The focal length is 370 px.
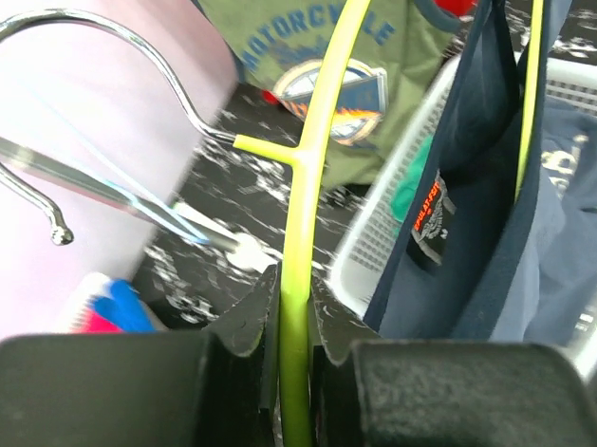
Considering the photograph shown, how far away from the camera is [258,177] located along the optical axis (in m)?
0.683

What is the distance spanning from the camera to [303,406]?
3.87 inches

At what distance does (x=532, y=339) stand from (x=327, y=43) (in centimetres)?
41.7

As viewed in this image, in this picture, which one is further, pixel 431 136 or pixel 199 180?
pixel 199 180

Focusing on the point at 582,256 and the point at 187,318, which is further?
the point at 187,318

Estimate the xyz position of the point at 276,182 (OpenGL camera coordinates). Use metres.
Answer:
(-0.039, 0.072, -0.661)

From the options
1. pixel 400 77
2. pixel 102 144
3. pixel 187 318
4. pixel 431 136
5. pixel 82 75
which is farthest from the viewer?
pixel 187 318

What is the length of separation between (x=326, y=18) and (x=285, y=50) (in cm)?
7.3

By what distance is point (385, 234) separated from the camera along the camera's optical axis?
48.8 cm

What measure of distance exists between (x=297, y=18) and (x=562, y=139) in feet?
1.078

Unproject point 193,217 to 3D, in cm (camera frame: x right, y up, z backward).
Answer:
(-19.9, 1.1, -70.0)

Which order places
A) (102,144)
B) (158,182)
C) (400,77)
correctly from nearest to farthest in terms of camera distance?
1. (400,77)
2. (102,144)
3. (158,182)

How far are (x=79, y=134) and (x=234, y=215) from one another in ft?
0.918

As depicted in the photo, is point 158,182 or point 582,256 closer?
point 582,256

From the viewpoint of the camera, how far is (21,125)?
519mm

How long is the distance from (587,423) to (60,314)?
2.674 feet

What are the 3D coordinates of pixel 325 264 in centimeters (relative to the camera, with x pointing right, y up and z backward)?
(4.1, -6.4, -57.8)

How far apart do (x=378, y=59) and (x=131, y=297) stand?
52.0cm

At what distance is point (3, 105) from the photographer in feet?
1.626

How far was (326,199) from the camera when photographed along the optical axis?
605mm

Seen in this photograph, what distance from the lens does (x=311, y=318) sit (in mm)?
102

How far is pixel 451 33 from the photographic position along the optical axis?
0.472 metres

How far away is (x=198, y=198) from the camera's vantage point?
74.0cm
